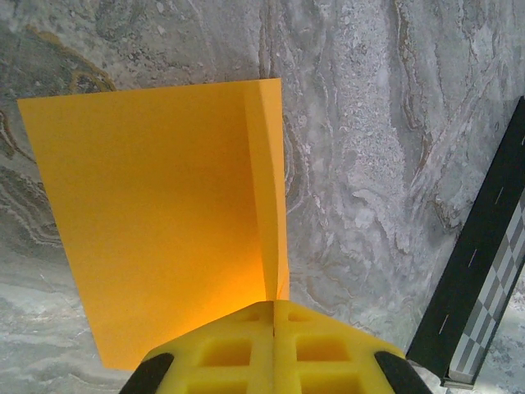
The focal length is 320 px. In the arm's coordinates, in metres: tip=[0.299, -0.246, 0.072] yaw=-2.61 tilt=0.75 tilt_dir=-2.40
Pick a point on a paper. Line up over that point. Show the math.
Paper: pixel (164, 213)
Going straight down, the gripper lands at: (191, 261)
Gap right in the image ≈ -0.008 m
Gap up in the image ≈ 0.022 m
Image right, in the arm's axes = (cos(yaw), sin(yaw)) = (cos(-2.61), sin(-2.61)) = (-0.862, -0.507)
Image up, in the arm's axes = (-sin(yaw), cos(yaw)) = (0.507, -0.862)
Move = gap right · image right + gap up · image up = -0.008 · (-0.862, -0.507) + 0.022 · (0.507, -0.862) = (0.018, -0.015) m
New position = tip + move = (0.299, -0.246) + (0.018, -0.015) = (0.317, -0.261) m
Length of the move = √(0.018² + (-0.015)²) = 0.023 m
Already lined up (within 0.02 m)? 0.023 ≥ 0.02, so no
